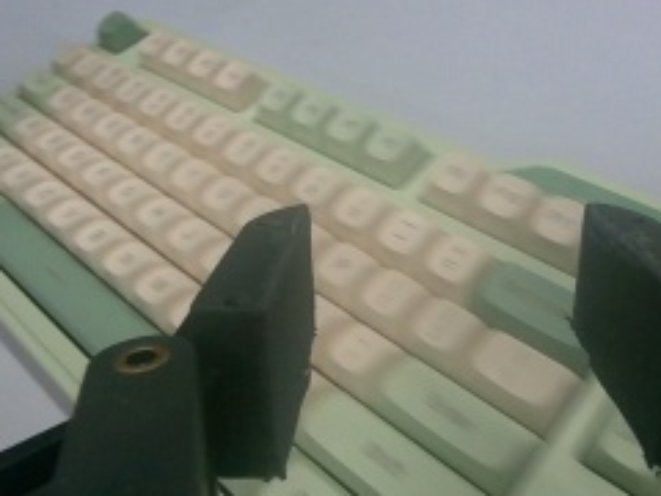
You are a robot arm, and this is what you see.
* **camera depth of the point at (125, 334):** 186 mm
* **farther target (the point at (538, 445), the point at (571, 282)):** The point at (571, 282)
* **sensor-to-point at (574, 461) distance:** 132 mm
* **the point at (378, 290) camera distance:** 171 mm
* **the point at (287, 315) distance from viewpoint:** 89 mm
